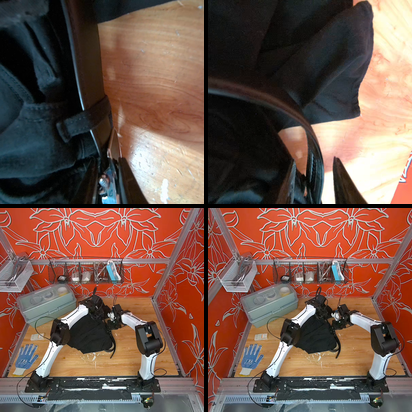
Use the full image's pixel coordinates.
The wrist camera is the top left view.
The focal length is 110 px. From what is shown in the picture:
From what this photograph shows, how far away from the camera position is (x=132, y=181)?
6.1 cm

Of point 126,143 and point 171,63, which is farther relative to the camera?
point 126,143

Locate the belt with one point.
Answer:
[88, 61]

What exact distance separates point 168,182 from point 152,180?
1.6 centimetres

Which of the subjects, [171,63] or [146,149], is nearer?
[171,63]

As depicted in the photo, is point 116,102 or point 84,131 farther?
point 116,102

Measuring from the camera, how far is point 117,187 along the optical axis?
6.6cm

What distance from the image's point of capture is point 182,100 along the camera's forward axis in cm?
9.8

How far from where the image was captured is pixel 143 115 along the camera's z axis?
11.5 centimetres

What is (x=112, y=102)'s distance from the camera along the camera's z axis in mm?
127

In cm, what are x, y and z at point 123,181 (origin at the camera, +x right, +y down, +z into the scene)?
(1.2, 4.0, 6.2)

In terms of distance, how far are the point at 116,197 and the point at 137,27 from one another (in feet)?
0.403

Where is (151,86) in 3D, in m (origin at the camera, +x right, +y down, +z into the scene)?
(0.048, -0.014, 0.107)

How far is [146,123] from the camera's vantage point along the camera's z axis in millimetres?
115

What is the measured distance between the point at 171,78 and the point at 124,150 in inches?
3.36

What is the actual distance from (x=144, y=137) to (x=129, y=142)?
17 millimetres

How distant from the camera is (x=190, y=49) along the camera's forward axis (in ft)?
0.297

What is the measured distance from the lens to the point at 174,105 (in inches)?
4.00
